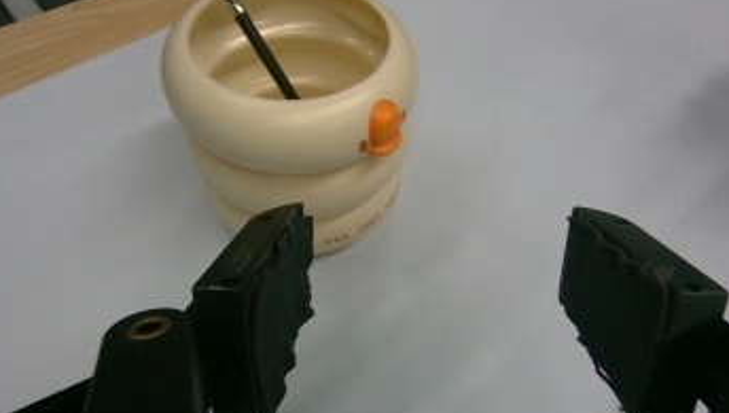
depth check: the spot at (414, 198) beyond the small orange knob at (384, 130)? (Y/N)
Y
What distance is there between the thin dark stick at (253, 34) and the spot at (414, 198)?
12.3cm
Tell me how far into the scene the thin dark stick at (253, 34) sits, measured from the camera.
18.6cm
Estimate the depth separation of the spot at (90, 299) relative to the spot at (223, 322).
15.3cm
